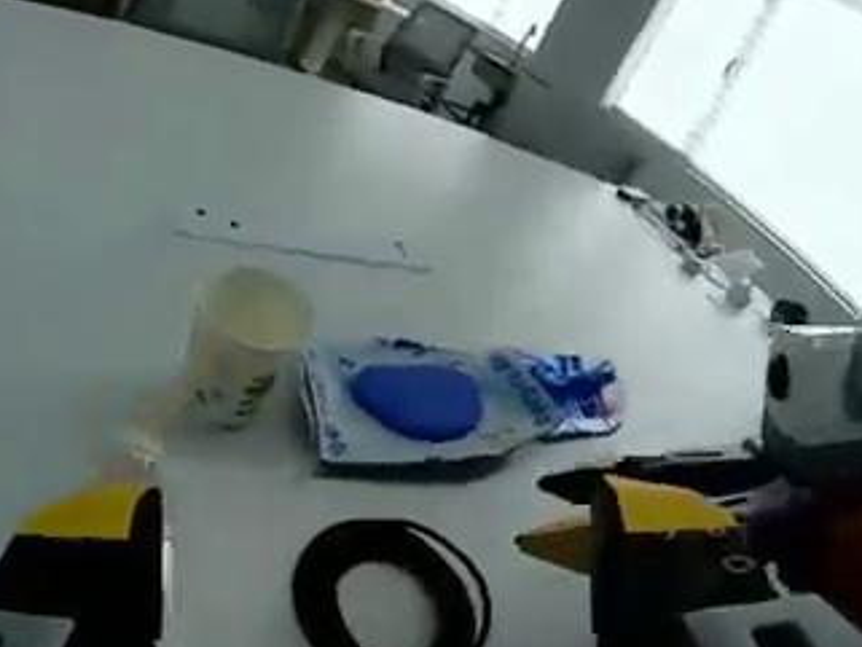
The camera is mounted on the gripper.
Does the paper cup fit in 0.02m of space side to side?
No
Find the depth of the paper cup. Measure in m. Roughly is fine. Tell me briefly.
0.32m, roughly.
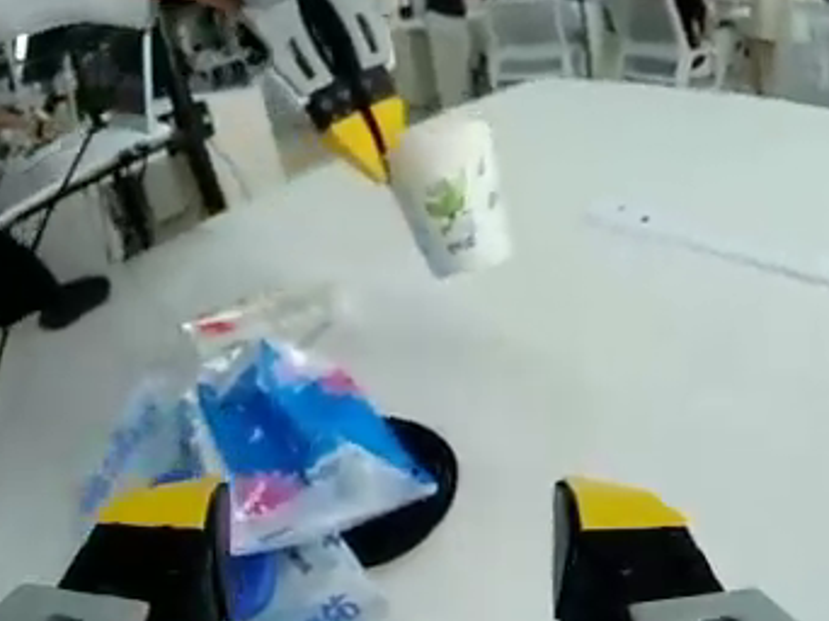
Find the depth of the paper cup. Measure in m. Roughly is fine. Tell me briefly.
0.29m, roughly.
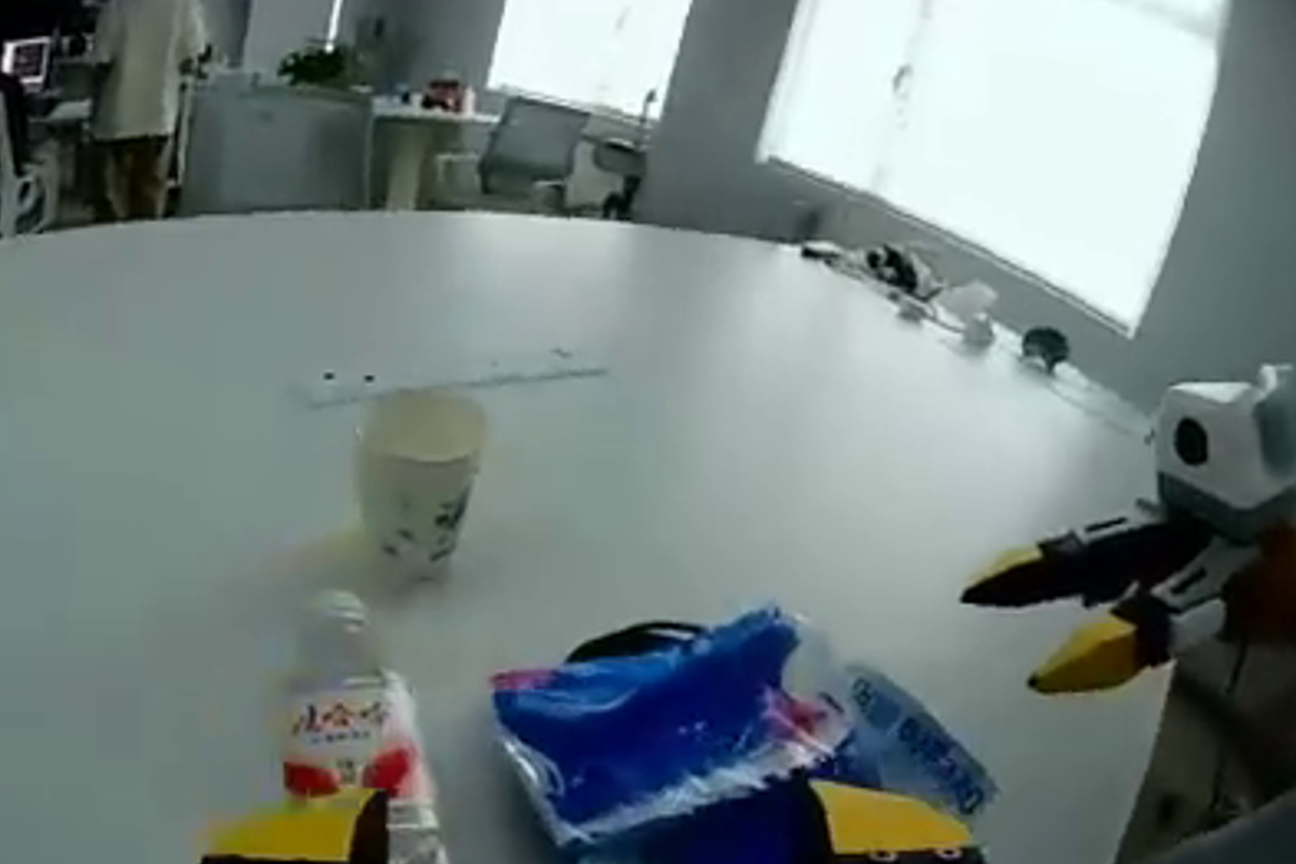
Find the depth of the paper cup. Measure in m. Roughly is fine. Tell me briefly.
0.33m, roughly.
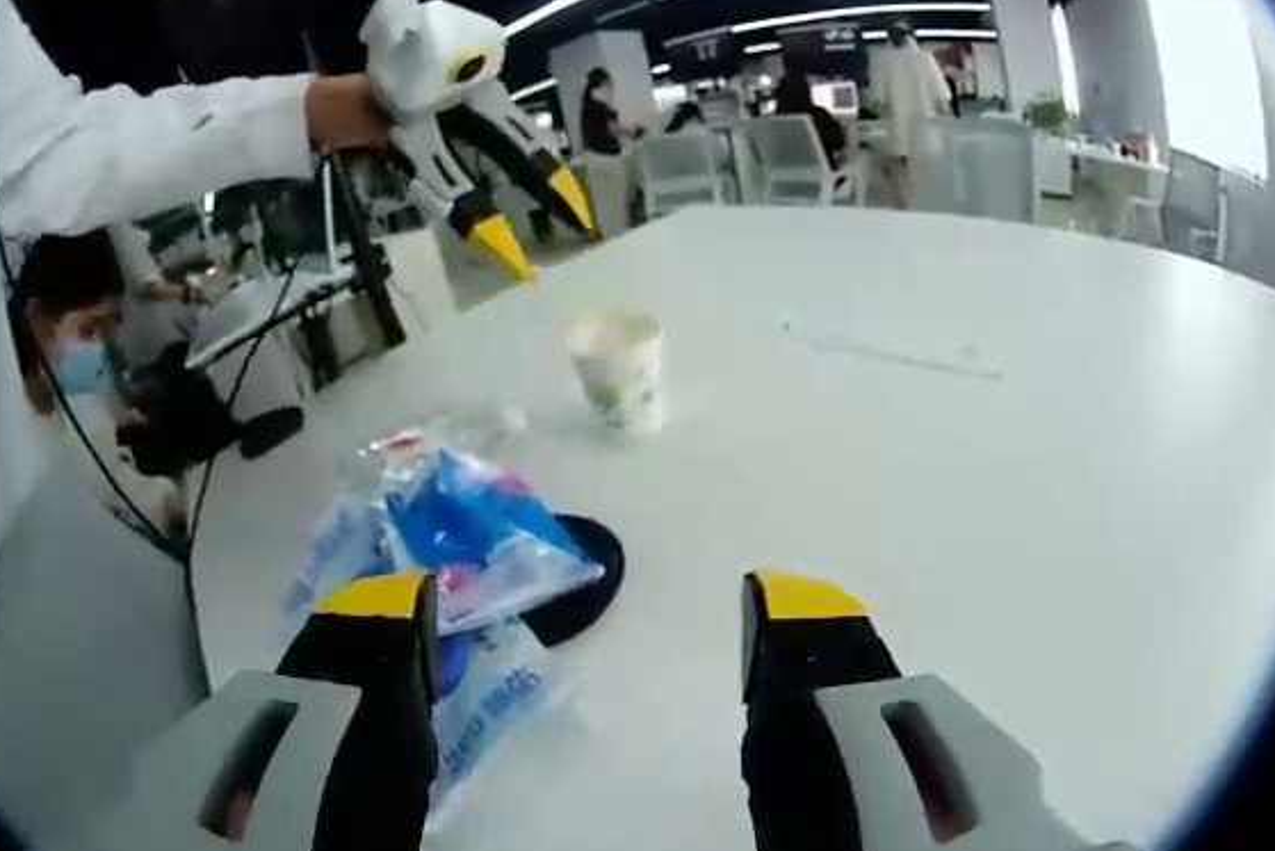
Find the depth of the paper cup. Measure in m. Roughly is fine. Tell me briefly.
0.35m, roughly.
